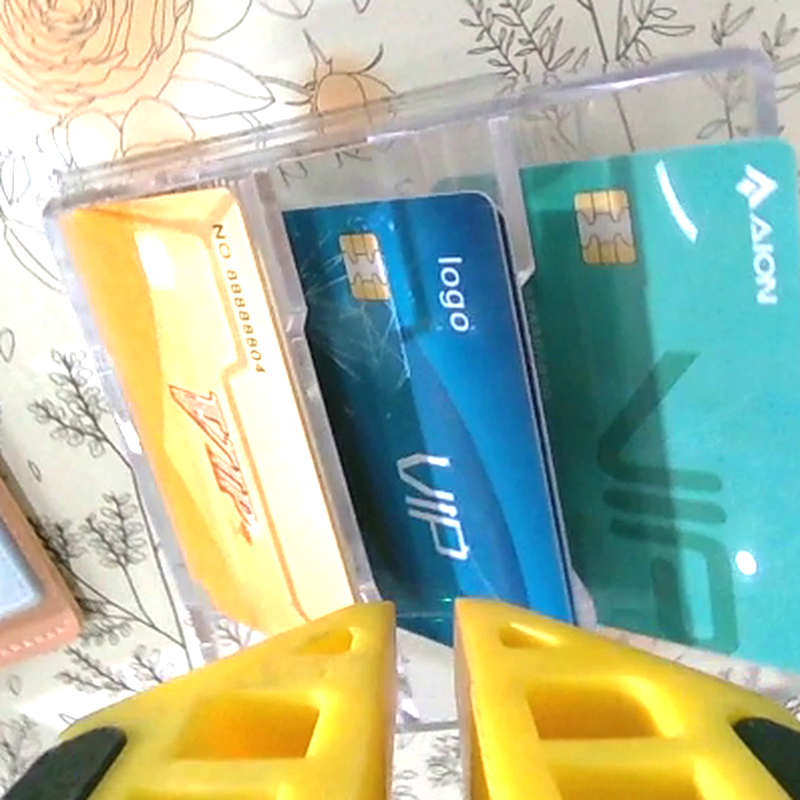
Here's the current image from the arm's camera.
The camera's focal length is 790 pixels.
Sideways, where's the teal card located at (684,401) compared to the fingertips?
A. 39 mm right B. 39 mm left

A

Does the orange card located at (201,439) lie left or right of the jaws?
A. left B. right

A

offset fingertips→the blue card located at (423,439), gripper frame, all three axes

0 mm left / 1 mm up / 42 mm forward.

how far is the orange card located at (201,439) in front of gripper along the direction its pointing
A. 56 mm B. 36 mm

A

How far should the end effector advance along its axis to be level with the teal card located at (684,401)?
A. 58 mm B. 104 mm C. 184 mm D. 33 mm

D

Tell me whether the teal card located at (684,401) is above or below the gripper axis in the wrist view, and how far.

13 mm up.

